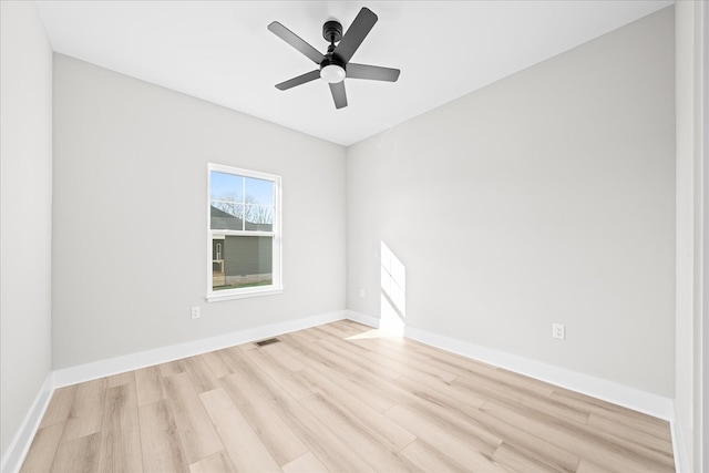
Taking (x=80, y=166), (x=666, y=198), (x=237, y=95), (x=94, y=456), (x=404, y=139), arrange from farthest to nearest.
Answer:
1. (x=404, y=139)
2. (x=237, y=95)
3. (x=80, y=166)
4. (x=666, y=198)
5. (x=94, y=456)

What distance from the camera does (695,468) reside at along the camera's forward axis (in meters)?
1.01

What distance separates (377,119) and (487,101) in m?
1.30

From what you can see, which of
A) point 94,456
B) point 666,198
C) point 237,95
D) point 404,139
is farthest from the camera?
point 404,139

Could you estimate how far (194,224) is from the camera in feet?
9.91

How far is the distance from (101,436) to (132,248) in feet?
5.06

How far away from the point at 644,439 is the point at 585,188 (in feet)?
5.49

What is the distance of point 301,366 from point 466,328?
67.4 inches

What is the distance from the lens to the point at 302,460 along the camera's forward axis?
152 cm

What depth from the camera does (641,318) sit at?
1961 millimetres

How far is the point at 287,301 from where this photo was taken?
3768 mm

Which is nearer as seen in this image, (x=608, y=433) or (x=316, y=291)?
(x=608, y=433)

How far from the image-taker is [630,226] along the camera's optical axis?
6.59 feet

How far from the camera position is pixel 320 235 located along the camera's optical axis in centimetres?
417

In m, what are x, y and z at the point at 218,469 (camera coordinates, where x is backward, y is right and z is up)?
(-1.46, -0.71, -1.21)

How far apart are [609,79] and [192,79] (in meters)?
3.55

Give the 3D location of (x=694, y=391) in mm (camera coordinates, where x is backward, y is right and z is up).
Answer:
(-1074, 1300, -594)

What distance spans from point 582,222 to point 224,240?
3531 millimetres

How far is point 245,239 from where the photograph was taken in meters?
3.53

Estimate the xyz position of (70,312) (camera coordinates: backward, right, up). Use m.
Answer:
(-2.34, -2.37, -0.64)

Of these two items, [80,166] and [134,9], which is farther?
[80,166]

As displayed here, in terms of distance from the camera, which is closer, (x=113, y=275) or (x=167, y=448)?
(x=167, y=448)

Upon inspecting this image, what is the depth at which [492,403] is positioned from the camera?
2.05 metres
